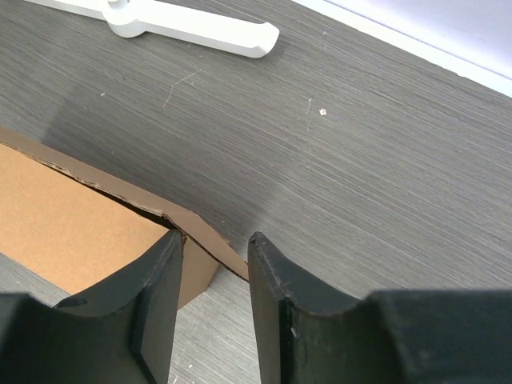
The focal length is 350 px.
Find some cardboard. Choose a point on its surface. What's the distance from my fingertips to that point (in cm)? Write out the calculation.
Where the fingertips would meet: at (212, 238), depth ≈ 14.9 cm
Cardboard: at (67, 219), depth ≈ 20.4 cm
Ahead = object depth - fingertip depth = 20.4 - 14.9 = 5.5 cm
Right of the fingertips ≈ -8.7 cm
Down from the fingertips ≈ -0.4 cm
Total distance = √(ahead² + right² + down²) = √(5.5² + (-8.7)² + (-0.4)²) = 10.3 cm
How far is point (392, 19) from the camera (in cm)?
38.0
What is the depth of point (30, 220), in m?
0.21
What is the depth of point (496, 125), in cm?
35.2
